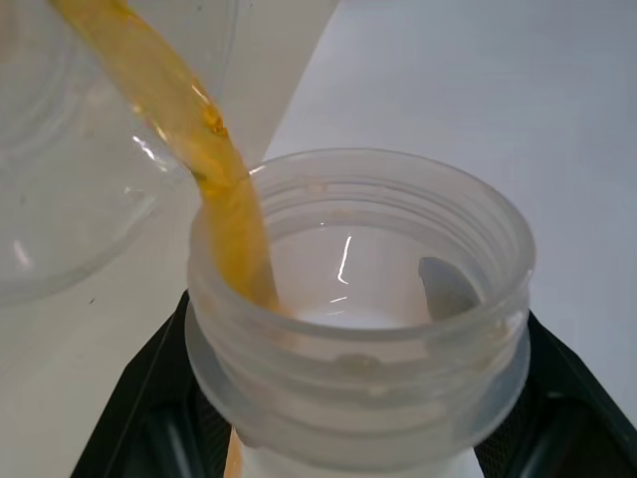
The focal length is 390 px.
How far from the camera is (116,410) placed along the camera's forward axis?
0.202ft

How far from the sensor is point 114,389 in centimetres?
6.4

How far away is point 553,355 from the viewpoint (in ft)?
0.230

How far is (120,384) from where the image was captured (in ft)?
0.211

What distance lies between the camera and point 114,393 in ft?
0.209

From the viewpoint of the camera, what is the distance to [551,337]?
0.074m

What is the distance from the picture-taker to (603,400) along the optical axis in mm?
64

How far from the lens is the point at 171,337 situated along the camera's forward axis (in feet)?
0.227
